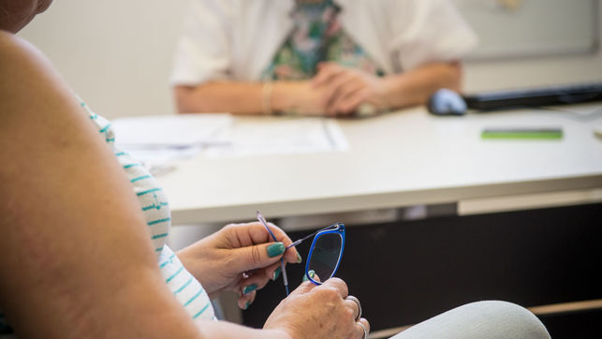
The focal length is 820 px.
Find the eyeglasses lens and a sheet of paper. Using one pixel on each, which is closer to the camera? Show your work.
Eyeglasses lens: pixel (325, 255), depth ≈ 93.2 cm
Sheet of paper: pixel (283, 138), depth ≈ 138.9 cm
Depths: 93.2 < 138.9
Closer: eyeglasses lens
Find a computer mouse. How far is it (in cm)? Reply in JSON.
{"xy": [447, 103], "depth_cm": 152.0}
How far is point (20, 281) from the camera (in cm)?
69.5
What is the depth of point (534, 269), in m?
1.274
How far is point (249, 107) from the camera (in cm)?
161.6
